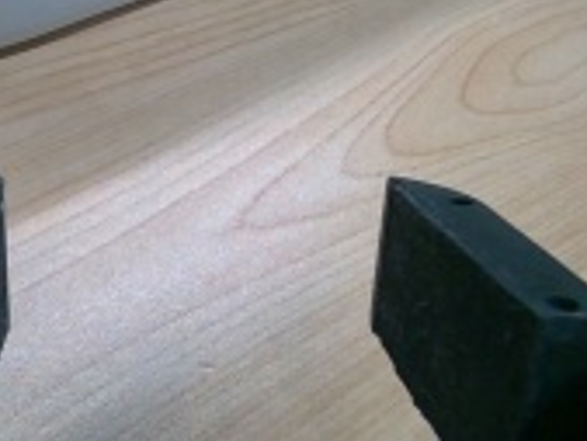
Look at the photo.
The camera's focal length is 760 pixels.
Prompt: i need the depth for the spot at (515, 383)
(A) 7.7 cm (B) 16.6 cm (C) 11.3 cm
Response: A

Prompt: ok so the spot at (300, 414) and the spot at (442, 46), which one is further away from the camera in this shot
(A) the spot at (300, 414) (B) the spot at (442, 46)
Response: B

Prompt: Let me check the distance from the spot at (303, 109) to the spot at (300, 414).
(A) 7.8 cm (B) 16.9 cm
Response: A

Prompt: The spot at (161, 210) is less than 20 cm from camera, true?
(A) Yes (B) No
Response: A

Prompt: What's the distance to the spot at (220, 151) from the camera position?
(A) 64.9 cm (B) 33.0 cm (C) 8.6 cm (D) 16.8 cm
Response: D

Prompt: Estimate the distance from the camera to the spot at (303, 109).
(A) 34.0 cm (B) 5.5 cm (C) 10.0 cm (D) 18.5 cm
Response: D

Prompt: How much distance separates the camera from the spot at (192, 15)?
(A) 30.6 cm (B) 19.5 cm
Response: B

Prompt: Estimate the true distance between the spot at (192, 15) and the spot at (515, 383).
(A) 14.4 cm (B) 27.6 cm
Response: A

